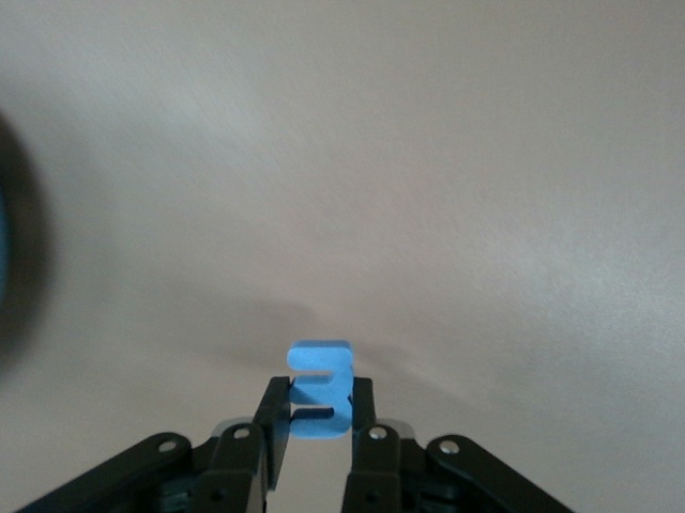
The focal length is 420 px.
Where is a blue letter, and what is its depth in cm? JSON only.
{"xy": [319, 388], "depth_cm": 15.1}
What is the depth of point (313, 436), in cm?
15.3
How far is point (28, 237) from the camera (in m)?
0.21
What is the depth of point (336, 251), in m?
0.20
